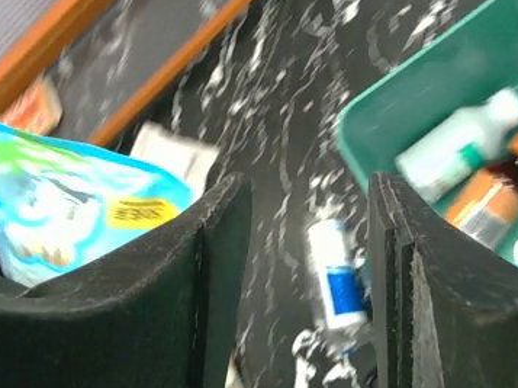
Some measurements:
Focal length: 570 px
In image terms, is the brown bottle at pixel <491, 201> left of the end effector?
nope
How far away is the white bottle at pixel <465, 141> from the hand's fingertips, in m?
approx 0.285 m
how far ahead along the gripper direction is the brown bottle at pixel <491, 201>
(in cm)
About 12.2 cm along the axis.
